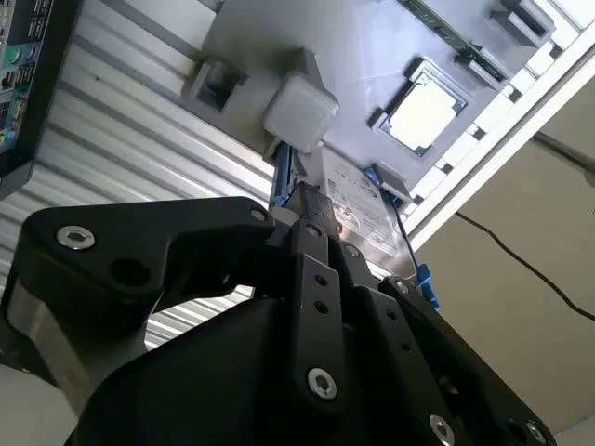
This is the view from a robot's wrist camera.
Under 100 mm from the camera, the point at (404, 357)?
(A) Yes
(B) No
(A) Yes
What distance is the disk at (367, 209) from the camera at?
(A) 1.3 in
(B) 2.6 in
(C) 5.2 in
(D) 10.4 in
(D) 10.4 in
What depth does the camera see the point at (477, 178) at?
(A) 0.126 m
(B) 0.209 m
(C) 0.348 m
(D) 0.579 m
(C) 0.348 m
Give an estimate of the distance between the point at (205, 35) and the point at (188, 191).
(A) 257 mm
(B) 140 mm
(B) 140 mm
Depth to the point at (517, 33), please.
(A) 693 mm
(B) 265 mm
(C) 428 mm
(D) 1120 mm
(B) 265 mm
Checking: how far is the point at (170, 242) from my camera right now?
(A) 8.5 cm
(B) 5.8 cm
(A) 8.5 cm
